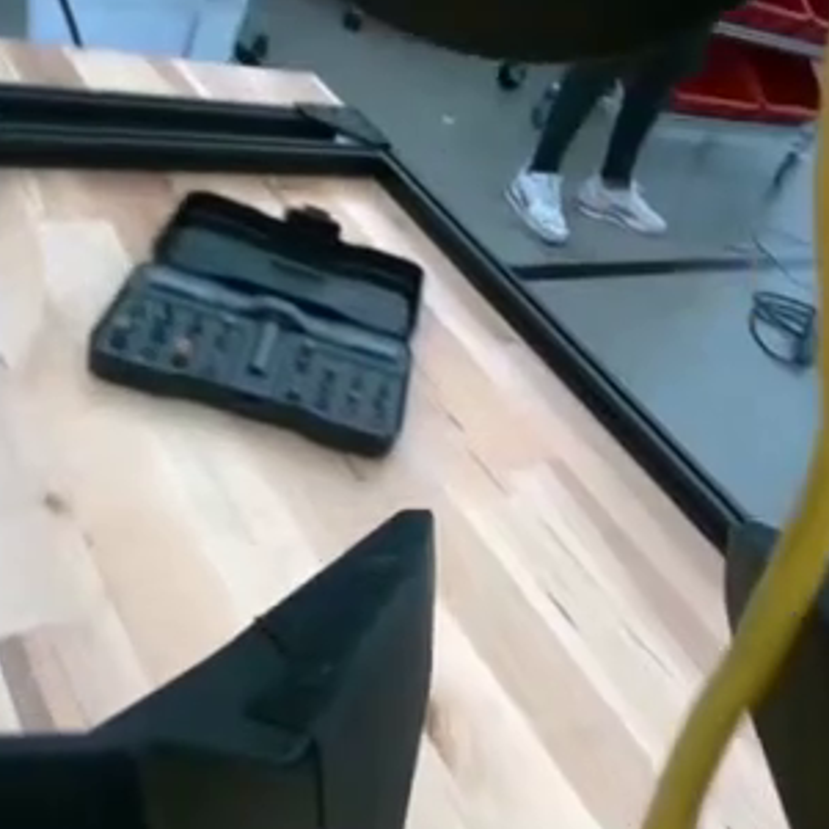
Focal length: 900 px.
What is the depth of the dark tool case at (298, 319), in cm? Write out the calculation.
True size ~ 15.4 cm
Edge pixels: (132, 271), (410, 353)
Size in pixels = sqrt((410 - 132)**2 + (353 - 271)**2) = 290 px
Distance from the camera = focal length * true size / size in pixels = 900 * 15.4 / 290 = 47.8 cm
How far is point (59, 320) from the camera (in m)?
0.454
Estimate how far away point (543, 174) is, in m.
2.687
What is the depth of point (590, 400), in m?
0.574
